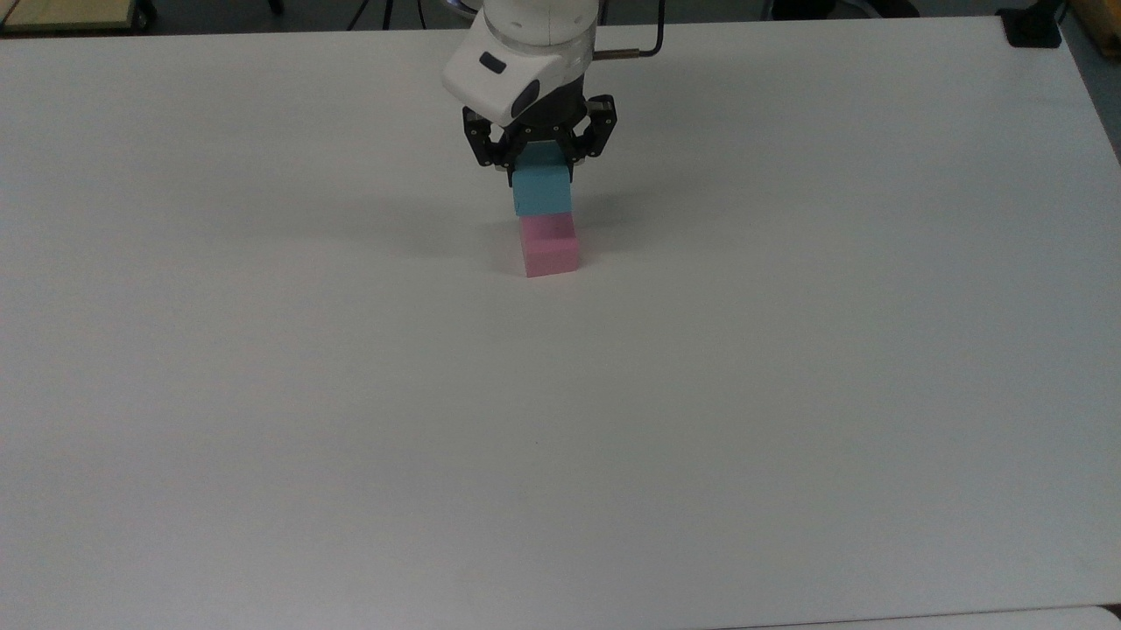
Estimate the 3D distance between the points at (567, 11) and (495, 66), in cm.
6.7
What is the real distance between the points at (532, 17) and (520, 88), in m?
0.050
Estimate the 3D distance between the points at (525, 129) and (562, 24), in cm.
14.3
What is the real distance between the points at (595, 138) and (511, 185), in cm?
10.4
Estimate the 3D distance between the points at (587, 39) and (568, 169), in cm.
19.1
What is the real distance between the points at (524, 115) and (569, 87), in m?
0.047
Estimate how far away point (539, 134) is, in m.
0.718
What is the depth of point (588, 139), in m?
0.751
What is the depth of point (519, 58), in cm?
58.0
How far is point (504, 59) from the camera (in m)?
0.583
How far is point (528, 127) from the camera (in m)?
0.694
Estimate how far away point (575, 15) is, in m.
0.562
